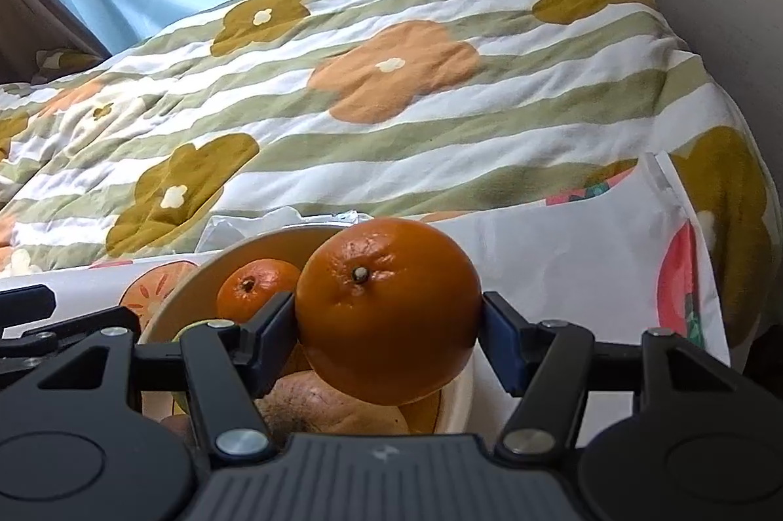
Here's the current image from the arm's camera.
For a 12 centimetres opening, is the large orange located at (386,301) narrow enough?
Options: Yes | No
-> Yes
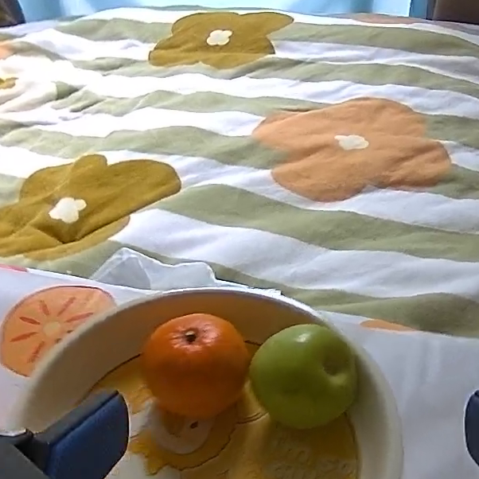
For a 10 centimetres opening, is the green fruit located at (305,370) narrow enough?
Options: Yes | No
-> Yes
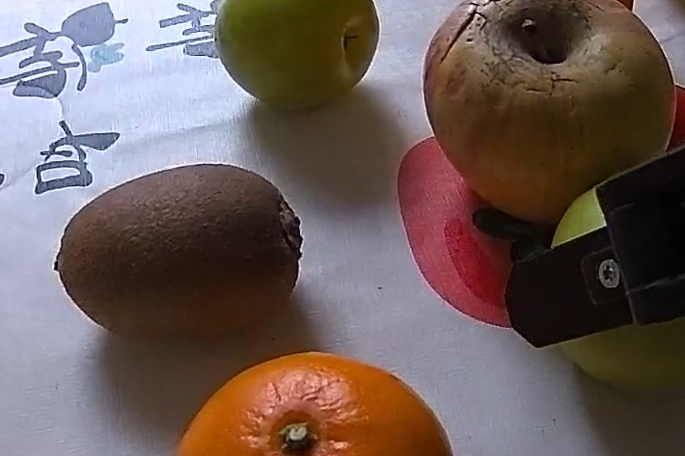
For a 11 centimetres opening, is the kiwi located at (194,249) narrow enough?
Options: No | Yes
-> Yes
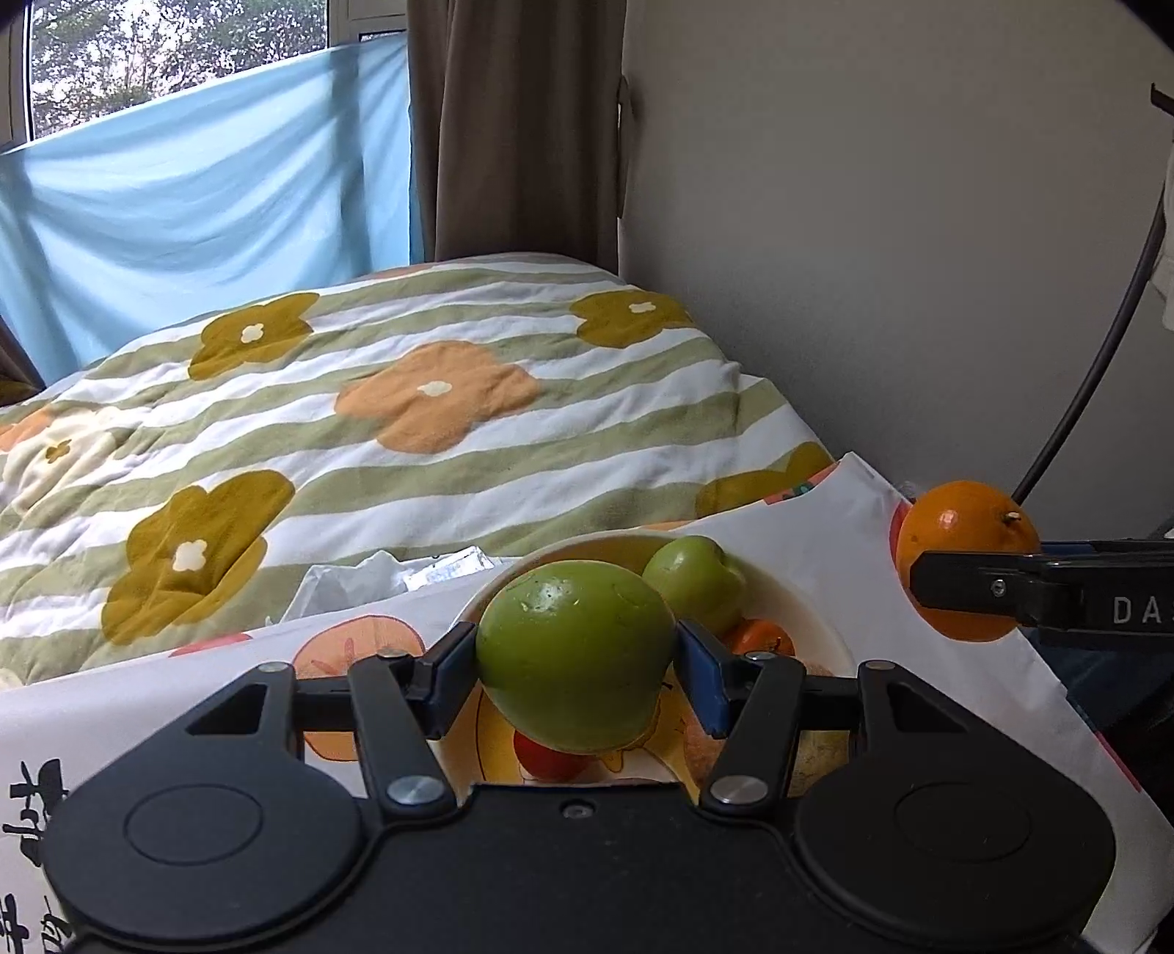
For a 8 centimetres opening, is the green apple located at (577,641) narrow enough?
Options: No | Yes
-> Yes
